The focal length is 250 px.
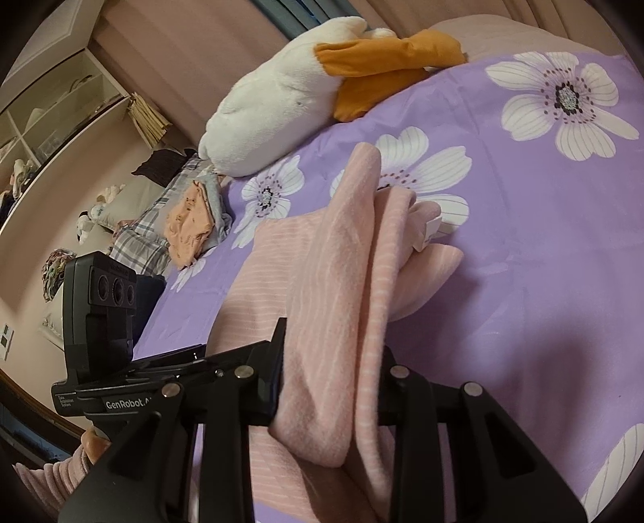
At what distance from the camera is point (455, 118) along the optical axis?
10.13 inches

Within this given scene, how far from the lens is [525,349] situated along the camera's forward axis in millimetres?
106

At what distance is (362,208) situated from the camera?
107mm

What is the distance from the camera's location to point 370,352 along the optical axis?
79mm

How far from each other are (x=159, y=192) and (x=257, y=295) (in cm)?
143.2

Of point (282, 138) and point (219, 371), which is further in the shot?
point (282, 138)

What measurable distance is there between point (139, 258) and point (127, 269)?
97.0 centimetres

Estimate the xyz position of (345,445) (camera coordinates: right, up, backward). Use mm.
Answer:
(7, -60, -64)

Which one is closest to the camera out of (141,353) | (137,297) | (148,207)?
(141,353)

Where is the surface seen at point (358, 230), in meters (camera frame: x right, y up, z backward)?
(0.015, 0.013, -0.101)

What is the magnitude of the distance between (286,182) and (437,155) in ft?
0.98

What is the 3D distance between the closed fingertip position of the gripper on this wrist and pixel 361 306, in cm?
4.7

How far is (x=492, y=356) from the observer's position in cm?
11.8

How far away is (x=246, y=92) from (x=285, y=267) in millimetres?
398

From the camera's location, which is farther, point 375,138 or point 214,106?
point 214,106

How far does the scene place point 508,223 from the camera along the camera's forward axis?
0.16 meters

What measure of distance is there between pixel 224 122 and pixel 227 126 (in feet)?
0.04

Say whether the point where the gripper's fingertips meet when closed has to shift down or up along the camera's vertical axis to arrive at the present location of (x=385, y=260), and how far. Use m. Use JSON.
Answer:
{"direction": "up", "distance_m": 0.037}

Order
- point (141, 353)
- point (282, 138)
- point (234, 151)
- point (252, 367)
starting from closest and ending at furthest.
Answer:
point (252, 367), point (282, 138), point (234, 151), point (141, 353)

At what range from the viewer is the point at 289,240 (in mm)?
212

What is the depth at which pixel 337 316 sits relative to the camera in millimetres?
84

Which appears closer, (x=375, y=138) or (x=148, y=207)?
(x=375, y=138)

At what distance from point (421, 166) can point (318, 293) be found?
0.866ft

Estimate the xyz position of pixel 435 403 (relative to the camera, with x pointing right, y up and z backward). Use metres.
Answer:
(0.037, -0.046, -0.065)

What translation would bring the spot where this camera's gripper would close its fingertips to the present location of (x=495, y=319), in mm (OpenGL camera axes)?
(113, -1, -2)

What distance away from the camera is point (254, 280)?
7.57 inches

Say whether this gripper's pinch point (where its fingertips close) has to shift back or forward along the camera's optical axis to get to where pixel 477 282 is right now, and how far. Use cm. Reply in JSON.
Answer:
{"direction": "forward", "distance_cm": 2.7}
